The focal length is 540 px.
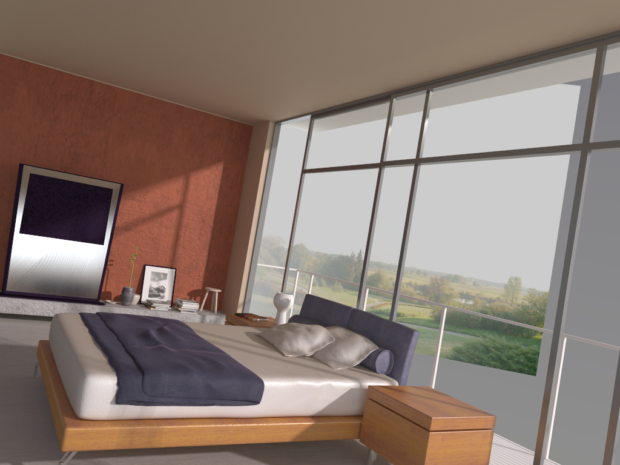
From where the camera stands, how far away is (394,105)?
5.50 metres

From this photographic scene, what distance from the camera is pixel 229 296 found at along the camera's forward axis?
8025 mm

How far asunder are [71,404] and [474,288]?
73.1ft

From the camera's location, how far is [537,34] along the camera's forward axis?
148 inches

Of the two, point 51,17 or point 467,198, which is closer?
point 51,17

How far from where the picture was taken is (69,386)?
308cm

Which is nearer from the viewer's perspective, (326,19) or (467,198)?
(326,19)

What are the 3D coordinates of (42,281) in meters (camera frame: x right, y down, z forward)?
(-3.24, 0.60, 6.50)

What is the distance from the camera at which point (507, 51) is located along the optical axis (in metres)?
4.11

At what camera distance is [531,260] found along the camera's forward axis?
23.2 m

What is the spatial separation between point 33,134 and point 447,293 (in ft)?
65.0

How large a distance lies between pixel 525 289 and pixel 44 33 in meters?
21.8

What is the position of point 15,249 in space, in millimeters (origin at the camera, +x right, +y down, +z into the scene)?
(-3488, 197, 6357)

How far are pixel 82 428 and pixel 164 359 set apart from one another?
63 cm

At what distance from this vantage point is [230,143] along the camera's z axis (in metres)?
8.11

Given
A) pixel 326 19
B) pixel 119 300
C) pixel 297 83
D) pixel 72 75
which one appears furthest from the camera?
pixel 119 300

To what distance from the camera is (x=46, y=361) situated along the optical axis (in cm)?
386

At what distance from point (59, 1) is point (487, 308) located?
21.9 meters

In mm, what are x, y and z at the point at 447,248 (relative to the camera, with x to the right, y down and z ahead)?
(6101, 711, 23782)

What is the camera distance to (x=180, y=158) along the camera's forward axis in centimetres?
775

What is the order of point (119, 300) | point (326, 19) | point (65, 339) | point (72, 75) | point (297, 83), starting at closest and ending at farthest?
1. point (65, 339)
2. point (326, 19)
3. point (297, 83)
4. point (72, 75)
5. point (119, 300)

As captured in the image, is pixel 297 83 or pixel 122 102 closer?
pixel 297 83

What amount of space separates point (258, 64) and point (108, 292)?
3.90 metres
